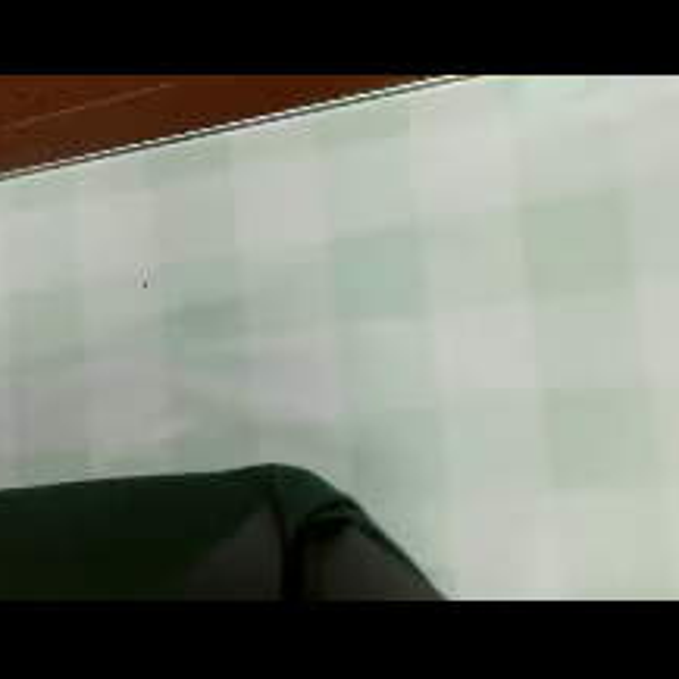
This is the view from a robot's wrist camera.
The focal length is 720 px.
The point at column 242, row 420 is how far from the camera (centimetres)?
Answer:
30.9
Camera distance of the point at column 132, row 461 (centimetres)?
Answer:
31.7
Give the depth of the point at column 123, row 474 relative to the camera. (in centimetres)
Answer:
31.7
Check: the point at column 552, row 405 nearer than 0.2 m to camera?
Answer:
Nope.
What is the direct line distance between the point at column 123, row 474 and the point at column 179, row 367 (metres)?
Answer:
0.055
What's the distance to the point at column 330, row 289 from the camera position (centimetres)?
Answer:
31.2
